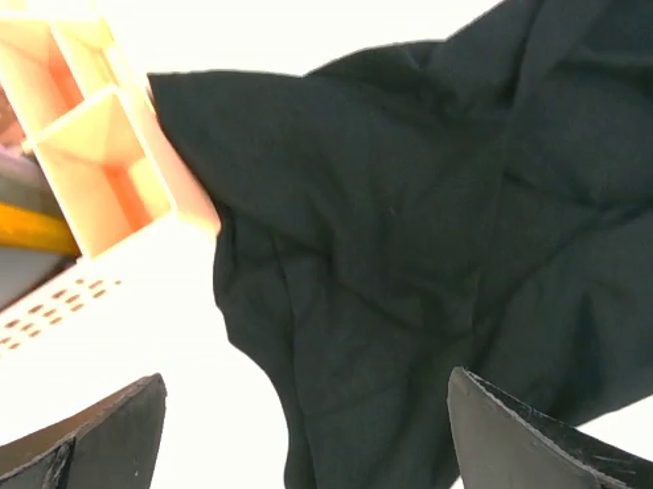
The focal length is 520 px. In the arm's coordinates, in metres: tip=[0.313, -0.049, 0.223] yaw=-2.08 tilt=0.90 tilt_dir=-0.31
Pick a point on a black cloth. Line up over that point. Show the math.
Black cloth: at (492, 201)
Where the gripper would land: (379, 345)
Gap right in the picture ≈ 0.068 m
Gap up in the picture ≈ 0.089 m
Picture right, in the arm's axes = (cos(yaw), sin(yaw)) = (cos(-2.08), sin(-2.08)) = (-0.487, -0.873)
Picture up, in the arm's axes = (-sin(yaw), cos(yaw)) = (0.873, -0.487)
Move = gap right × picture right + gap up × picture up = 0.068 × (-0.487, -0.873) + 0.089 × (0.873, -0.487) = (0.045, -0.103) m
Target = tip + move = (0.313, -0.049) + (0.045, -0.103) = (0.358, -0.152) m
Length of the move = √(0.045² + (-0.103)²) = 0.112 m
Lined up before moving (within 0.02 m)? 0.112 ≥ 0.02, so no
